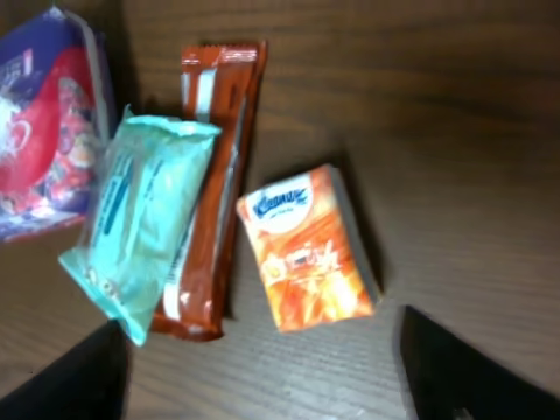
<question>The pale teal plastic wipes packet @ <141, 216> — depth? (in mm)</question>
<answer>199</answer>
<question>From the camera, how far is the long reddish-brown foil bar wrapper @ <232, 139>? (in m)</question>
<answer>0.212</answer>
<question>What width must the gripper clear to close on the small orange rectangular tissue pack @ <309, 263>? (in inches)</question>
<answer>2.1</answer>
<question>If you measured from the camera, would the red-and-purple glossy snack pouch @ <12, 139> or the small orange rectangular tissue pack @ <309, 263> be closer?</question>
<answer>small orange rectangular tissue pack</answer>
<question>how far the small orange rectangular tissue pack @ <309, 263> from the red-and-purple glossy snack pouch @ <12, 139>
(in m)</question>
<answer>0.187</answer>
